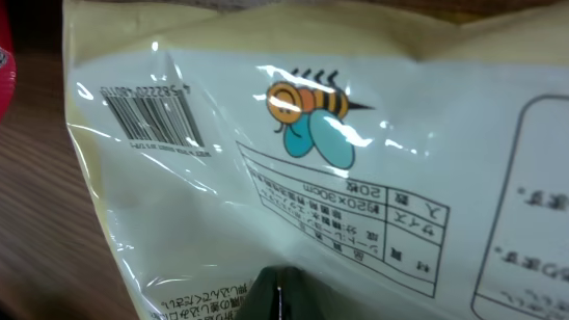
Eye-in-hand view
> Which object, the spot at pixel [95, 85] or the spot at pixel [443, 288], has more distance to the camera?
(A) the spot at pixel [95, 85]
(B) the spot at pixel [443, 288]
A
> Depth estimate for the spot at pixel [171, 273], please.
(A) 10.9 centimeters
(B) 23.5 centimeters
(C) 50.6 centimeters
A
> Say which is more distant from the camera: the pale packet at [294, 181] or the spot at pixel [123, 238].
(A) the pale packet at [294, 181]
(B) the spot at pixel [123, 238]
B
